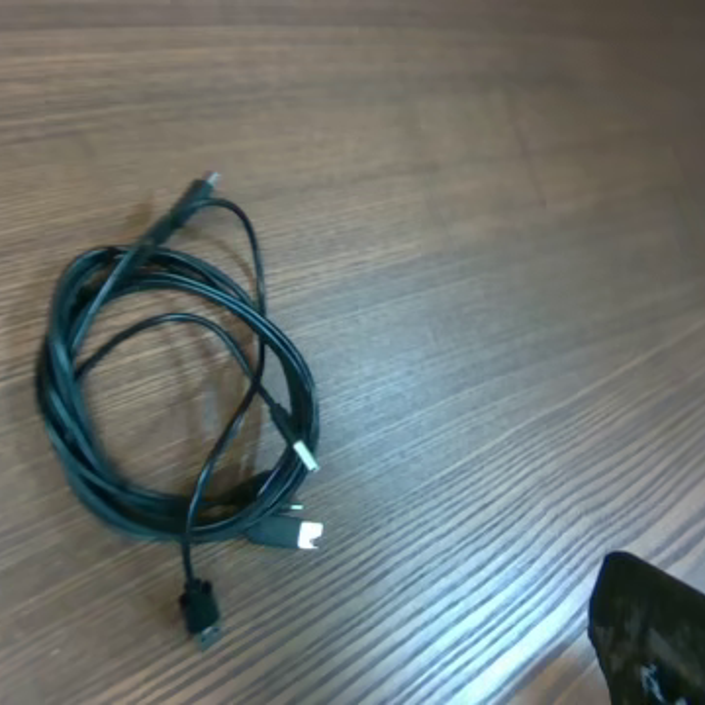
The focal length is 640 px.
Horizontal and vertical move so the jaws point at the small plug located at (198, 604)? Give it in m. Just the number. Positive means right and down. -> (-0.039, +0.132)
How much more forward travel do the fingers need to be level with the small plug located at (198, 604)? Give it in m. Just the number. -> 0.115
